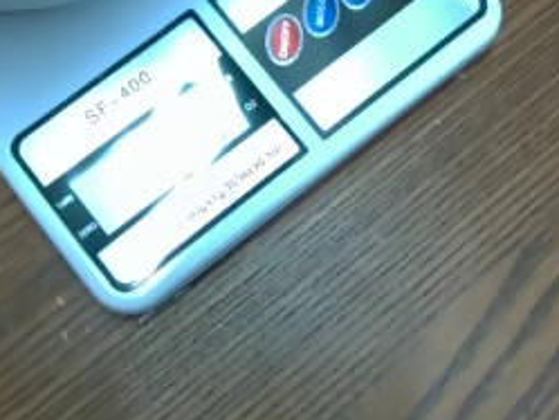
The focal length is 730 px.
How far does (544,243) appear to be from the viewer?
0.221 meters

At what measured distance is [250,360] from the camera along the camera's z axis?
0.214 meters

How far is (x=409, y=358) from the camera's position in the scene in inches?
8.41

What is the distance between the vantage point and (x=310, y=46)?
8.58 inches

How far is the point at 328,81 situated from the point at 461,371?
0.305ft

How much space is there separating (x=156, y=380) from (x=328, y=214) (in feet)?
0.234

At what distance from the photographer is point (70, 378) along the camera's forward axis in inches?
8.39

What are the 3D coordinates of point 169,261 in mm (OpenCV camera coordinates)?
(-31, 15, 206)

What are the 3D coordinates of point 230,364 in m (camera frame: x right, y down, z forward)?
(-0.014, 0.045, 0.214)

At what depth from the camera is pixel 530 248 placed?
0.221m

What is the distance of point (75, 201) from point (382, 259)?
9.2 cm

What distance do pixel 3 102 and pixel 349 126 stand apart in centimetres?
10.2

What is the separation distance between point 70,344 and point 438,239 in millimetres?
114

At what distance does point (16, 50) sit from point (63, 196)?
47 millimetres

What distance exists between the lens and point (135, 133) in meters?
0.211

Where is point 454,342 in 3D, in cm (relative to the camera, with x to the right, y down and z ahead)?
(5.1, 3.9, 21.5)

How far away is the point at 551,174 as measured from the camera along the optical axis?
0.226 metres

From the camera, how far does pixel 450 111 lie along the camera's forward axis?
23.1 centimetres
